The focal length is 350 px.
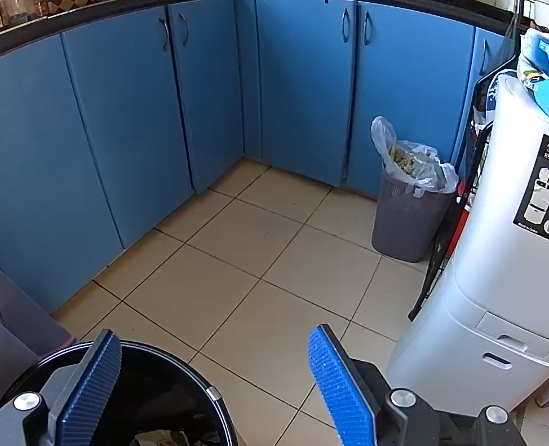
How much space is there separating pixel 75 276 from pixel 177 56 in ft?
2.412

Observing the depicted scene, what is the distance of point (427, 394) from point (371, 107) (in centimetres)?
87.7

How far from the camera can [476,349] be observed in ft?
1.766

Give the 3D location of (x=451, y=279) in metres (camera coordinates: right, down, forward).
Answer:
(0.327, 0.096, 0.567)

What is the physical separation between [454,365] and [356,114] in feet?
2.796

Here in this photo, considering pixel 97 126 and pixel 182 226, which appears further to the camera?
pixel 182 226

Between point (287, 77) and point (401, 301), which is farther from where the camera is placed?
point (287, 77)

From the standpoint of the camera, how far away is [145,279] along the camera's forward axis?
0.999 metres

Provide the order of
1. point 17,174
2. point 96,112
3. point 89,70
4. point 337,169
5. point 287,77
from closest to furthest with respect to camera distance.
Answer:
point 17,174, point 89,70, point 96,112, point 287,77, point 337,169

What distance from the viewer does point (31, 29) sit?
52.3 cm

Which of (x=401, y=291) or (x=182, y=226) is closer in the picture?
(x=401, y=291)

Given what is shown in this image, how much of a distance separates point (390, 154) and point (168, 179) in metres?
0.719

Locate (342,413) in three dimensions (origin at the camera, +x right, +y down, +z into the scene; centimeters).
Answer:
(2.1, 5.2, 8.4)

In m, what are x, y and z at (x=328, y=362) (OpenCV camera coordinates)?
(0.018, 0.042, 0.099)

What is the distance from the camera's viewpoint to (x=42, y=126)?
2.099ft

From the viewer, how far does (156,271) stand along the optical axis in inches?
40.35

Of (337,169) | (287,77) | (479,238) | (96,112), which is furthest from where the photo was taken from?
(337,169)

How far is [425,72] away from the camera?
3.080 ft

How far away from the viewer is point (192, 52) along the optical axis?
993mm

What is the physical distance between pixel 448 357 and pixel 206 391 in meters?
0.549

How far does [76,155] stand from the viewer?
0.760 metres

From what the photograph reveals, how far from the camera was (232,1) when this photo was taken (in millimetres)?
1068

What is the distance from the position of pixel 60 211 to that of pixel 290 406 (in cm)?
74.9
